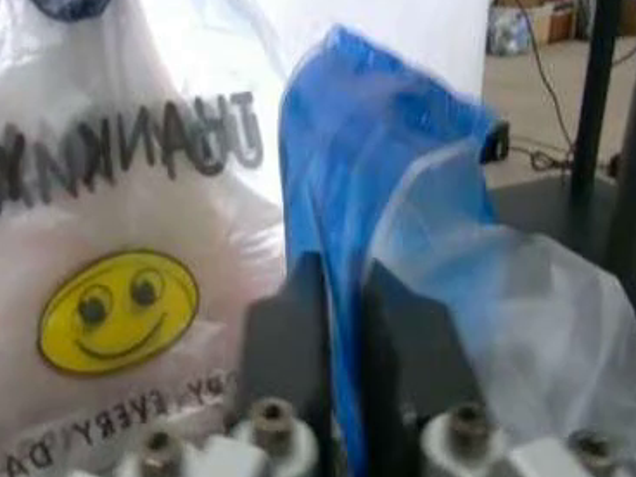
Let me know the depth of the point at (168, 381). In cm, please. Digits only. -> 40
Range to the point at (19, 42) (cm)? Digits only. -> 32
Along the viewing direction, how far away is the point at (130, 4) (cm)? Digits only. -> 35
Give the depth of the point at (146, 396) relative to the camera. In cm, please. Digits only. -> 39
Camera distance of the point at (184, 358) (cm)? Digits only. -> 40
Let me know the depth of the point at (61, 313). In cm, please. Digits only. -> 36
